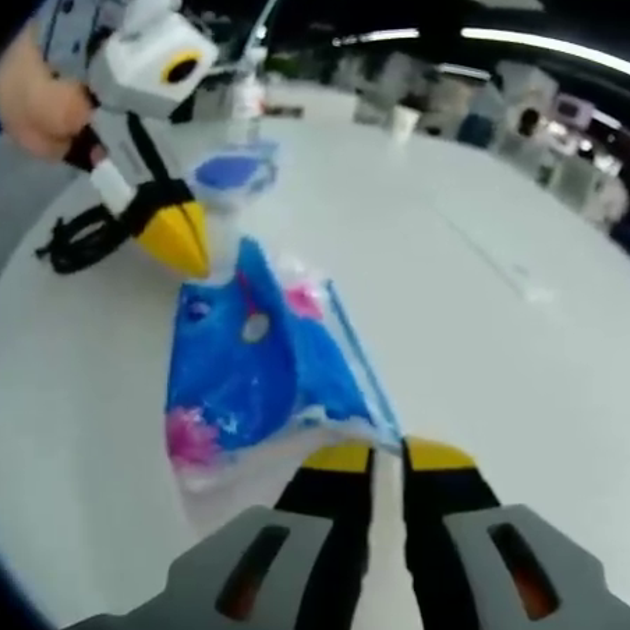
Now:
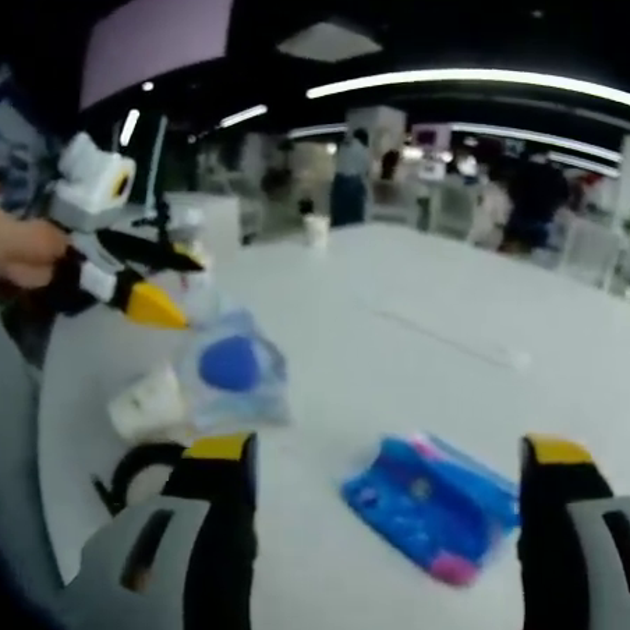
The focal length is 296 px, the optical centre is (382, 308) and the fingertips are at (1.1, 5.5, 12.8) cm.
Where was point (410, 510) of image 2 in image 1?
[222, 345]
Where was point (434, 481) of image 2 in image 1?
[273, 325]
